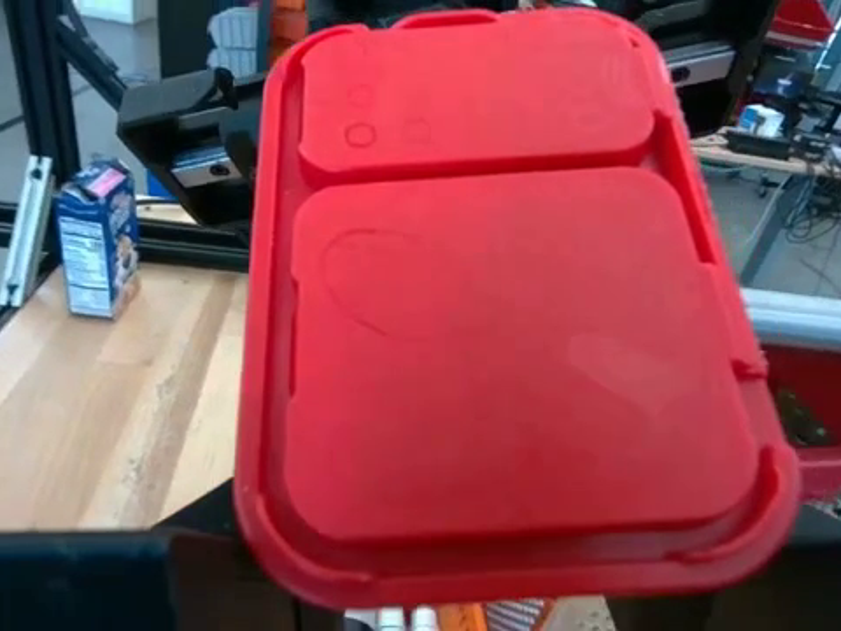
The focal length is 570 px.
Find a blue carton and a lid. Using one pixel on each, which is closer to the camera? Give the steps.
Blue carton: pixel (97, 216), depth ≈ 41.4 cm
Lid: pixel (514, 440), depth ≈ 5.0 cm
Compare the depths: 5.0 < 41.4
Answer: lid
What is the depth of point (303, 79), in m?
0.073
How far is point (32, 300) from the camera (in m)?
0.460
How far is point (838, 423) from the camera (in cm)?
22.2
